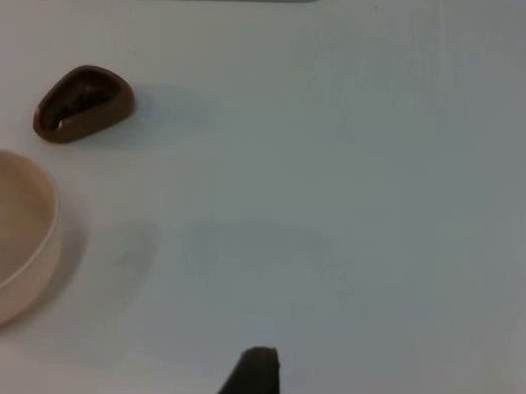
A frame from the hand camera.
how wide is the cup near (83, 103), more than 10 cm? no
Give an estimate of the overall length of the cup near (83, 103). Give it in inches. Probably 3.6 in.
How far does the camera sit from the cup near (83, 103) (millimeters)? The cup near (83, 103) sits about 577 mm away.
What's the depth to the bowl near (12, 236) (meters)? 0.496 m.
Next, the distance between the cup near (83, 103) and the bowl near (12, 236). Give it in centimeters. My estimate is 14.8 cm.
